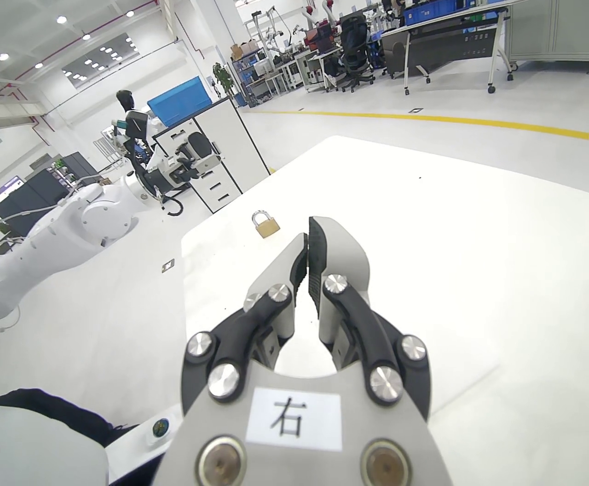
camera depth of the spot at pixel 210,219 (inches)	26
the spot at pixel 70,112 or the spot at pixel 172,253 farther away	spot at pixel 70,112
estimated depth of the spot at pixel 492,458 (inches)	6
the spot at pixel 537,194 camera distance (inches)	11
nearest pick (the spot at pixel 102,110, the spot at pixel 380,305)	spot at pixel 380,305
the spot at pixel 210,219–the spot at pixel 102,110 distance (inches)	230
